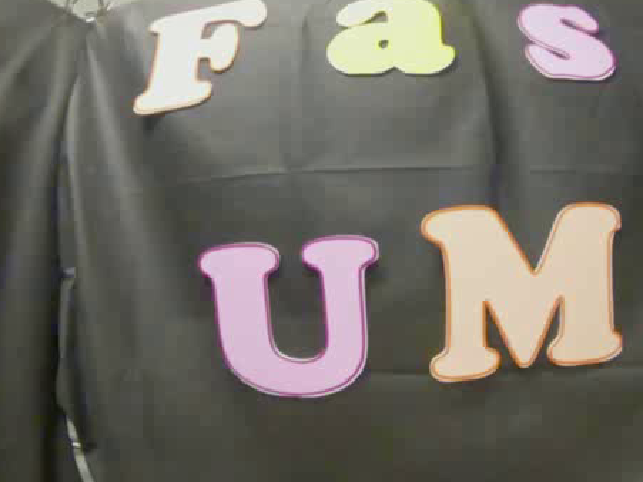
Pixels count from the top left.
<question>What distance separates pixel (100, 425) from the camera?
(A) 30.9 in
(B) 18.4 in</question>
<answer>(A)</answer>
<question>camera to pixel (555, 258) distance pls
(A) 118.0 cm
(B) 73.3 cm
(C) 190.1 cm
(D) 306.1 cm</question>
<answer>(B)</answer>
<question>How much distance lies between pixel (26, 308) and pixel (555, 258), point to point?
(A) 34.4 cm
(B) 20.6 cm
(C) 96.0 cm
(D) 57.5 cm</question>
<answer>(C)</answer>
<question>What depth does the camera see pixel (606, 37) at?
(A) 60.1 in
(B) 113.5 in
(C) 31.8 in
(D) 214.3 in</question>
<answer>(C)</answer>
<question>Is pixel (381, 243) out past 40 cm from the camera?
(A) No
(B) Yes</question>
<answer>(B)</answer>
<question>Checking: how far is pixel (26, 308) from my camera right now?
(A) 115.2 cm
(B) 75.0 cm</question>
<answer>(B)</answer>
